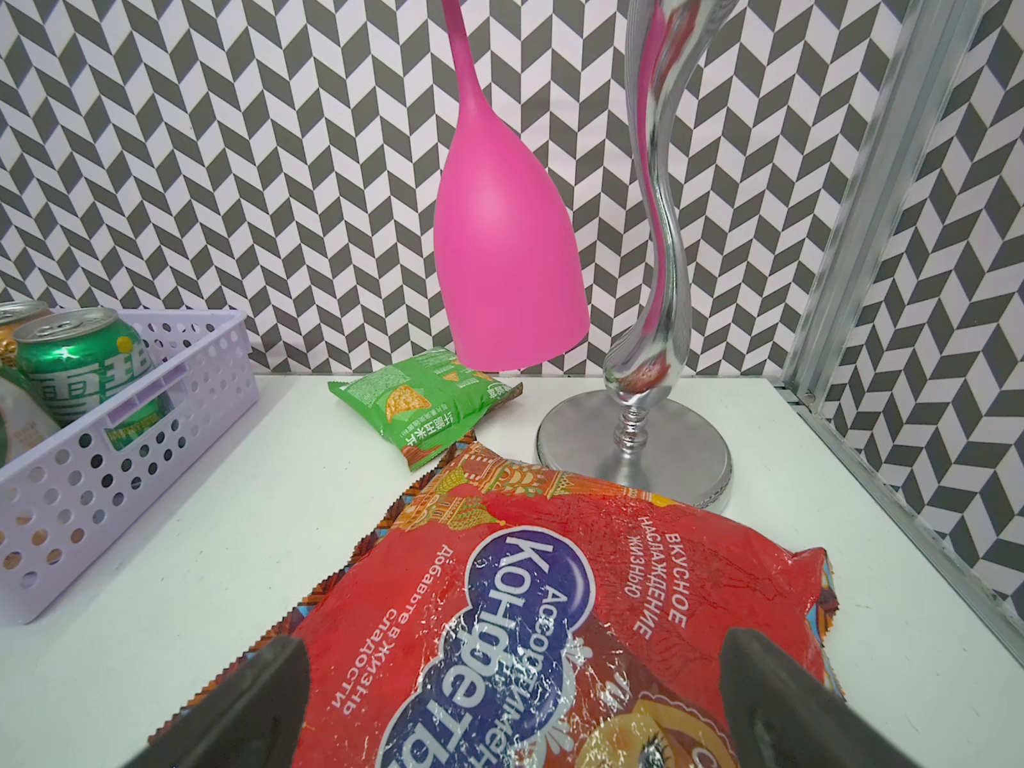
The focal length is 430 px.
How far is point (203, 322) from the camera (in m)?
0.402
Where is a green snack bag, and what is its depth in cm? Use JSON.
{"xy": [424, 401], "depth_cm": 36.5}
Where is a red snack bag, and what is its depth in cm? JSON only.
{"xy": [521, 630], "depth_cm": 18.3}
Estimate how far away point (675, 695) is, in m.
0.163
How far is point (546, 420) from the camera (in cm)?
35.8
